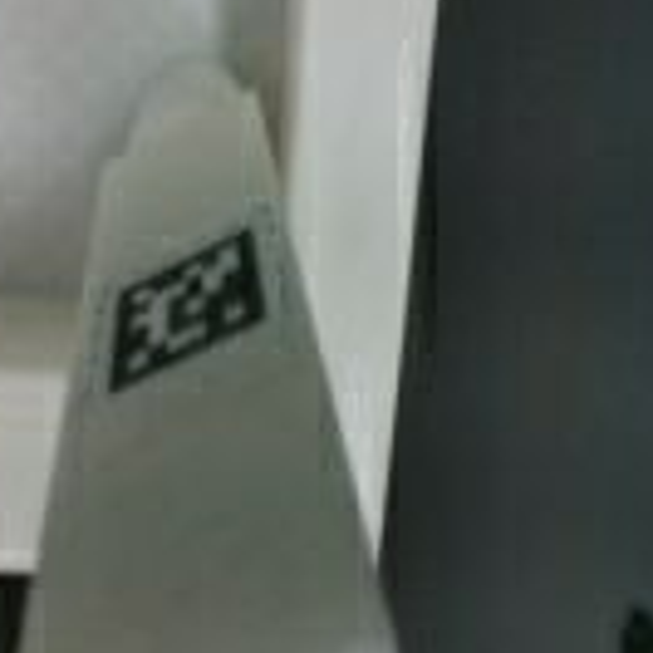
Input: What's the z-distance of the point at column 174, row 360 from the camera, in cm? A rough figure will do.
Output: 9 cm
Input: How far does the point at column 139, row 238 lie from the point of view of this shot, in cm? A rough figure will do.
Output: 10 cm
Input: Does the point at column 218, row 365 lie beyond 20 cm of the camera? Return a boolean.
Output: false
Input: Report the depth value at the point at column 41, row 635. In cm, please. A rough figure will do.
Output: 7 cm
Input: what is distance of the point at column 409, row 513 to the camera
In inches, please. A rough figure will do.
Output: 8 in
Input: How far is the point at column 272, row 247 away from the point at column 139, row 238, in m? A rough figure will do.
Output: 0.02 m
